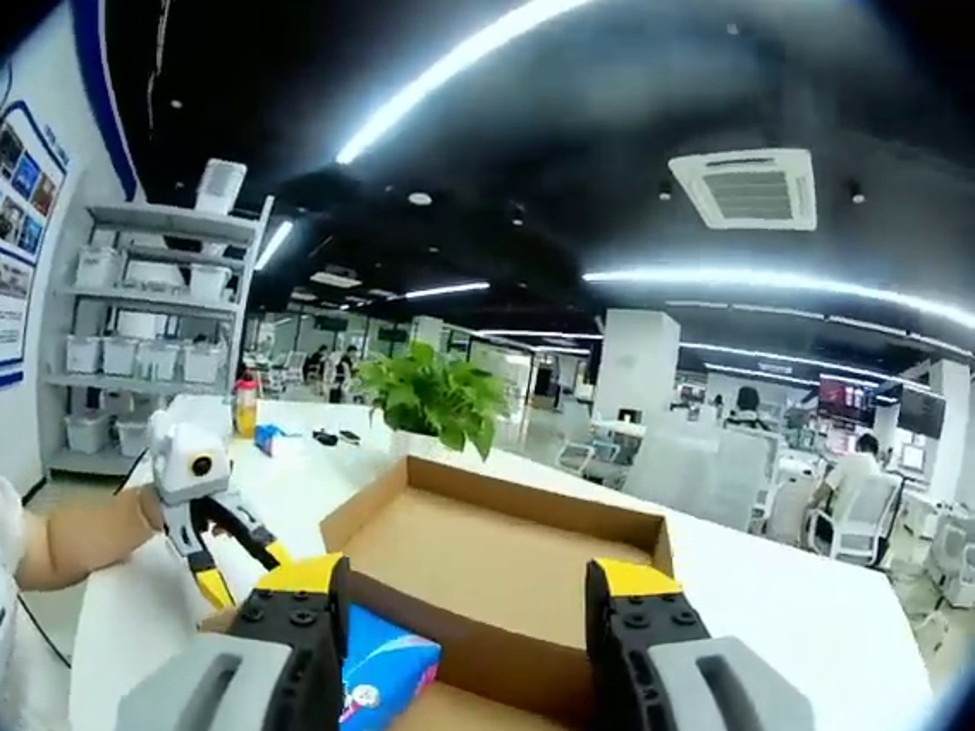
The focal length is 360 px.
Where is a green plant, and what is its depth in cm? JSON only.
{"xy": [430, 393], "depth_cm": 76.4}
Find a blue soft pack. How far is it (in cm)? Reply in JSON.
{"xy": [392, 663], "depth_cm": 21.9}
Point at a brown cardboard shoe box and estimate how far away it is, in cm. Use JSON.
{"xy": [472, 559], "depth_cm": 31.8}
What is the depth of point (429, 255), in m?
4.579
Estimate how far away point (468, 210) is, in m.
3.257
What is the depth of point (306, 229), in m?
4.029
